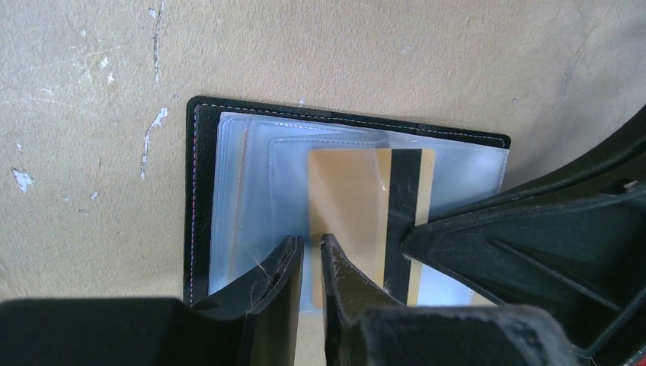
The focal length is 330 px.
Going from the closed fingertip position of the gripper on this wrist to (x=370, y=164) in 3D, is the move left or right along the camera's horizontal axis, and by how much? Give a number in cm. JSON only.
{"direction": "right", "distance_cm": 2.8}

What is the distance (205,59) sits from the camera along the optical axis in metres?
0.125

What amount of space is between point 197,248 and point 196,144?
0.156ft

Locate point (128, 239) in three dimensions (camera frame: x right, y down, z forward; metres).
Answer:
(-0.086, 0.023, 0.139)

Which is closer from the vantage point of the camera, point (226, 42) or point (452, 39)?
point (226, 42)

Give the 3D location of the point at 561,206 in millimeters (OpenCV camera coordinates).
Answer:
(88, 8, 122)

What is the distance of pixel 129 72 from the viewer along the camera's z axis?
0.390ft

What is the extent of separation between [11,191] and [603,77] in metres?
0.292

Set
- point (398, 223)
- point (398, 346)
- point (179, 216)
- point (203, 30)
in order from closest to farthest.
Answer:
point (398, 346) < point (203, 30) < point (179, 216) < point (398, 223)

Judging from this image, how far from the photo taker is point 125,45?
0.116 metres

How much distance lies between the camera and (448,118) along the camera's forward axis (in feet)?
0.543

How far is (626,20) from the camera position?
0.178m

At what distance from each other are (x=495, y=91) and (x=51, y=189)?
0.670 feet

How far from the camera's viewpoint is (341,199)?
0.508 ft

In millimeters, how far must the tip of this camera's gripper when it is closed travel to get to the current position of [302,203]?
18

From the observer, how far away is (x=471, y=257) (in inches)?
5.66

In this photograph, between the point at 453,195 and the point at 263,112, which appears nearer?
the point at 263,112

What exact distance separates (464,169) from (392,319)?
0.154m

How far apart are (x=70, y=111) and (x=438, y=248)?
0.157 metres

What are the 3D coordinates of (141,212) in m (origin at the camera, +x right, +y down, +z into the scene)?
(-0.079, 0.011, 0.137)

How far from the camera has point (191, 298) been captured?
153 millimetres

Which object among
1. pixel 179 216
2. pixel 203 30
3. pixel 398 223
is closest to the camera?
pixel 203 30

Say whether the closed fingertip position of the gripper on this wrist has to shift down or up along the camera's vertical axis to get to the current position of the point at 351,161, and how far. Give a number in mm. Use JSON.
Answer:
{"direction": "up", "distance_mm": 36}

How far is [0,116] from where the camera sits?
0.113 meters

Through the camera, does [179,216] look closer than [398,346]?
No

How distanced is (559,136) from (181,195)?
20.9 cm

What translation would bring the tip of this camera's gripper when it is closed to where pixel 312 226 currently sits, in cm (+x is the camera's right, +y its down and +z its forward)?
(0.0, -0.6, 0.8)
